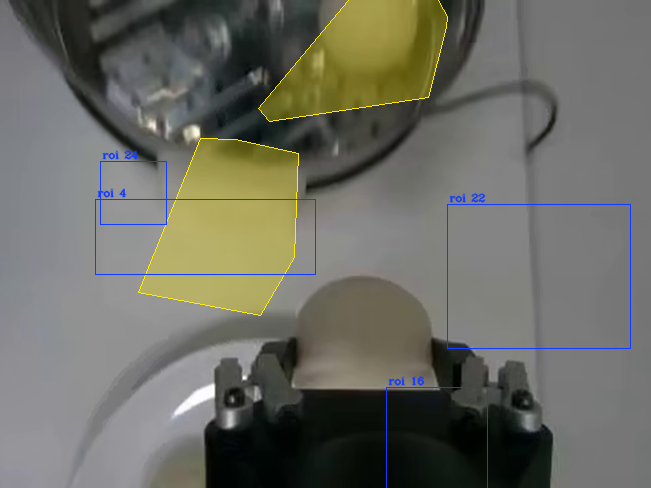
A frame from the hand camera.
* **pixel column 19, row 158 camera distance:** 43.2 centimeters
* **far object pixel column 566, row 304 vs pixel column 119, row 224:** pixel column 566, row 304
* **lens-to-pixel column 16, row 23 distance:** 45.6 centimeters
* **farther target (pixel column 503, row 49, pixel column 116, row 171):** pixel column 503, row 49
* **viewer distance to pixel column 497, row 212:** 51.2 centimeters
